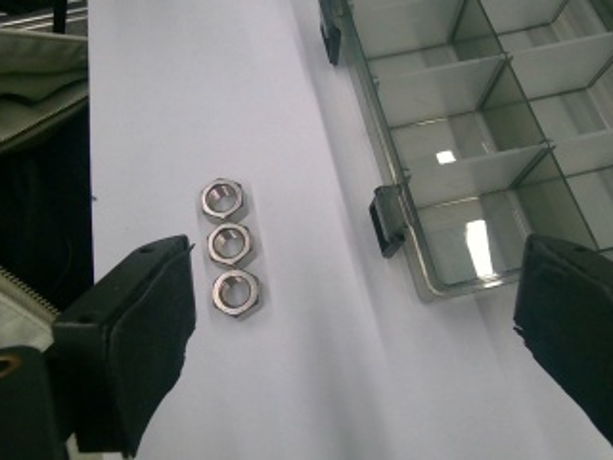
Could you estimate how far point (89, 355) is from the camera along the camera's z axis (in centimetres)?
6.3

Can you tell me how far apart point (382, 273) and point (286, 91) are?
0.386 feet

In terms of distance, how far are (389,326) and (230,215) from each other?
0.092 metres

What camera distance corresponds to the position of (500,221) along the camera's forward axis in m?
0.203

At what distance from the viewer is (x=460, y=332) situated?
0.188 metres

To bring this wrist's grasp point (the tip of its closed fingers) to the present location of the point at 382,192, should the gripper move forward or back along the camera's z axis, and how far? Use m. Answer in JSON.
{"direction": "forward", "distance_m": 0.067}

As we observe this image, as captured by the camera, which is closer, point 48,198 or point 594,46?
point 594,46

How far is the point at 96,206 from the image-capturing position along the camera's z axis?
22.0cm

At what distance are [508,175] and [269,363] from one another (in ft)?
0.459

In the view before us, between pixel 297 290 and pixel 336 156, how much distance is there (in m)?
0.075

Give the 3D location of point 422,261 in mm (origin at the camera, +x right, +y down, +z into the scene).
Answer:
(45, 12, 159)

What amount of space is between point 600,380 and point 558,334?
0.037ft

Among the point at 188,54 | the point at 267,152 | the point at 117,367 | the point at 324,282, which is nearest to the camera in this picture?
the point at 117,367

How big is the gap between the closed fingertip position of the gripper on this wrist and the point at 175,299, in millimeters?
47

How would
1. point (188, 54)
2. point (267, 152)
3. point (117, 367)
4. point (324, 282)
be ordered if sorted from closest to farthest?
point (117, 367) < point (324, 282) < point (267, 152) < point (188, 54)

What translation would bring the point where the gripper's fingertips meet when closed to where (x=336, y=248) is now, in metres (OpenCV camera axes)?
(0.003, 0.002, 0.093)

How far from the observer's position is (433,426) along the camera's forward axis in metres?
0.176

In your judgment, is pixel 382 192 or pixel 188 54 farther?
pixel 188 54

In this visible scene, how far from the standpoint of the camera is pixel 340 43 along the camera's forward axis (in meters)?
0.222

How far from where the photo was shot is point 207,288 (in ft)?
0.664

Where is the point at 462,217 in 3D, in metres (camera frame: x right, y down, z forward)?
(0.078, -0.006, 0.205)

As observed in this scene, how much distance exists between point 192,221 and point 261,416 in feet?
0.327

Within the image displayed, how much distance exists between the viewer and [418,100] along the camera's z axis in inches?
8.06

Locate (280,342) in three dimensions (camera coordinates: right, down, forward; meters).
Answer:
(-0.012, 0.052, 0.192)

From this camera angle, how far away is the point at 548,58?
19.3 cm

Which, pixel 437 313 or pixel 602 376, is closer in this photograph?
pixel 602 376

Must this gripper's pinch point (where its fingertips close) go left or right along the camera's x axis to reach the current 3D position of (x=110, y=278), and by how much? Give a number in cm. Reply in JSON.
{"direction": "left", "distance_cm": 4.8}
